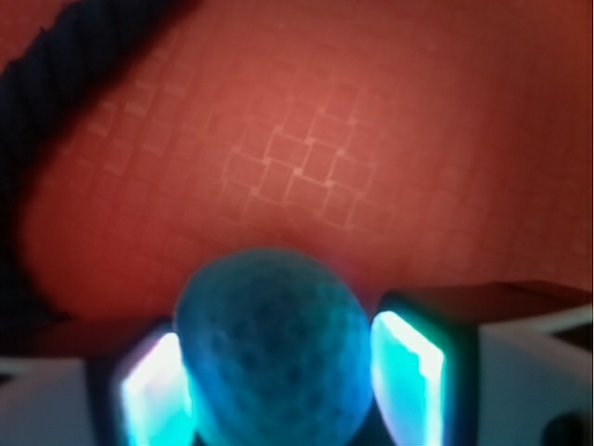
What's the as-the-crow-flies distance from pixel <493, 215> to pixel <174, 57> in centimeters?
around 9.1 cm

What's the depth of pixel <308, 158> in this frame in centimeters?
around 7.6 cm

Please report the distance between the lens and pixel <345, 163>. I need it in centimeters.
around 7.6 cm

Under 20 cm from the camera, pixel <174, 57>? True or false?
true

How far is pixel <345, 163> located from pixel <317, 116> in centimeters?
around 1.4 cm

